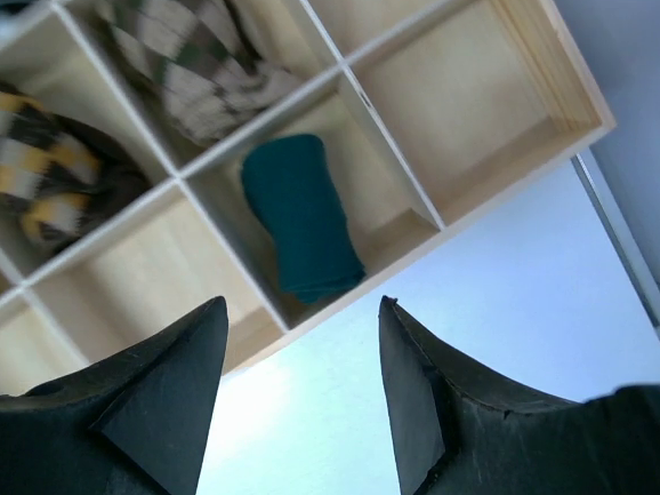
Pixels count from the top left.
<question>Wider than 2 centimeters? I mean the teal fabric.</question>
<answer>Yes</answer>
